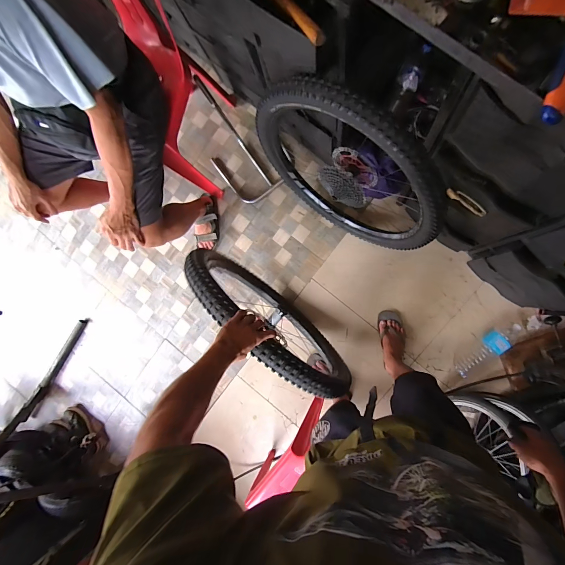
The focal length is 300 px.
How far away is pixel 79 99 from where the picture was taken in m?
0.78

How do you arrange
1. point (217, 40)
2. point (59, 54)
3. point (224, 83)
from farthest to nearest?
point (224, 83) > point (217, 40) > point (59, 54)

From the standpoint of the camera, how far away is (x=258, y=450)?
1.41m

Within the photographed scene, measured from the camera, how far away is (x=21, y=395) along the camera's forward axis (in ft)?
5.77

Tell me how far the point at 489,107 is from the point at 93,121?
34.71 inches

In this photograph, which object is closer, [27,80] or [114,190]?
[27,80]

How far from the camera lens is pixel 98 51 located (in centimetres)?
82.9

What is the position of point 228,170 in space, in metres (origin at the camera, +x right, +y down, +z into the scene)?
(-0.245, -0.525, 1.518)

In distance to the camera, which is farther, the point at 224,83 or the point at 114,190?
the point at 224,83

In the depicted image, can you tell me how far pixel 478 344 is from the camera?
120.2 centimetres

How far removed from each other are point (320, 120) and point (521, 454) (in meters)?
1.15

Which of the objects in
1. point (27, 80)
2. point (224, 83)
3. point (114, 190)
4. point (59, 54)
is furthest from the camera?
point (224, 83)

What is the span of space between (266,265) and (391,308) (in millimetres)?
613

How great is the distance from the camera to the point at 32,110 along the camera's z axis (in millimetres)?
914

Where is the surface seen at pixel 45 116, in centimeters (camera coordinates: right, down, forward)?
(-63.0, -44.1, 91.7)

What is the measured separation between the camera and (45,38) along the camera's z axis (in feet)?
2.21

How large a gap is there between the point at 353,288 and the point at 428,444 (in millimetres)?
936

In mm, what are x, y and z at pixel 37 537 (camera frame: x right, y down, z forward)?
(-1100, 1162, 1361)

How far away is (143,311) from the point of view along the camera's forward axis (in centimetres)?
159.0

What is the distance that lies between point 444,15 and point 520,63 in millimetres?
149

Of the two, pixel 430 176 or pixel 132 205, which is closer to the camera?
pixel 430 176

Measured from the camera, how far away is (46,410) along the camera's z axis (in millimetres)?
1671

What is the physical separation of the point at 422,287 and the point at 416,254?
146 mm
